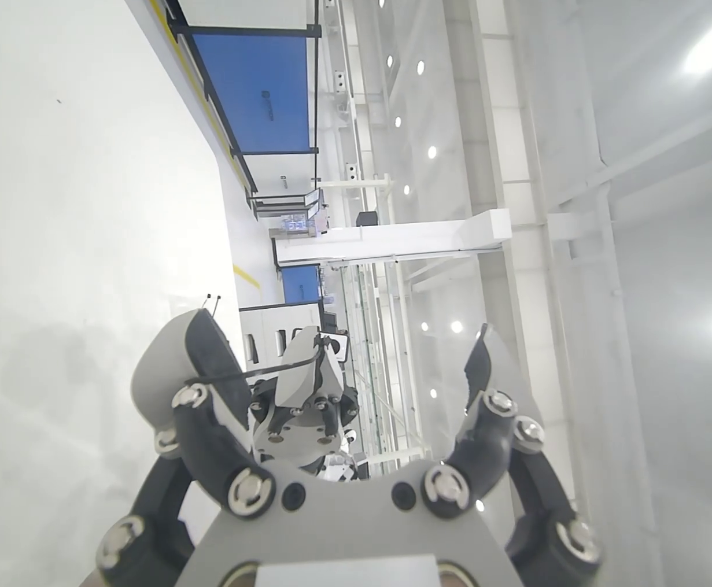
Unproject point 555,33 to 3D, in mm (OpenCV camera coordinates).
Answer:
(2082, -2733, 2866)

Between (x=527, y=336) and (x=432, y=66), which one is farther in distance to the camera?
(x=432, y=66)

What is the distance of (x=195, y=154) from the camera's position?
18.55 inches

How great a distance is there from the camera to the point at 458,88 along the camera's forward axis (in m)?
3.555

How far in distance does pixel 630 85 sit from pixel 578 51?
70.6cm

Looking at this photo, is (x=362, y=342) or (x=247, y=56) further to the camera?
(x=362, y=342)

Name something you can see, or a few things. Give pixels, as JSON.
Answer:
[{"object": "zip tie", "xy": [259, 371]}]

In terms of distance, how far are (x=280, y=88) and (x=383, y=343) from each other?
3.896 meters

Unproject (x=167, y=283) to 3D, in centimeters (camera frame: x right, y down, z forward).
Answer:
(-24.9, -1.2, 33.0)

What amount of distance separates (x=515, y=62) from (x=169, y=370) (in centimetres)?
465.0

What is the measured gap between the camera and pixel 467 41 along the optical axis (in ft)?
11.237

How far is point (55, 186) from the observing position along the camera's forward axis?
0.616 ft

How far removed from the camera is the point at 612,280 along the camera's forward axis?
2566 millimetres

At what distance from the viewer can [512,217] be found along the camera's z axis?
10.252 ft

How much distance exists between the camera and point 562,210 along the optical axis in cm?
297.3

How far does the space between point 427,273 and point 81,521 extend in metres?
4.519

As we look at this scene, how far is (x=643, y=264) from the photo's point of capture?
93.18 inches
